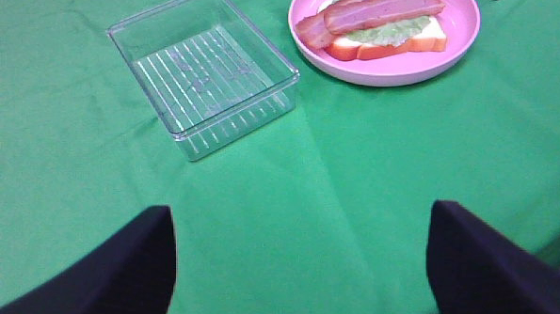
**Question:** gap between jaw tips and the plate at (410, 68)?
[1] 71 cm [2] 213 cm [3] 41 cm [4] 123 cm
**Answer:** [3] 41 cm

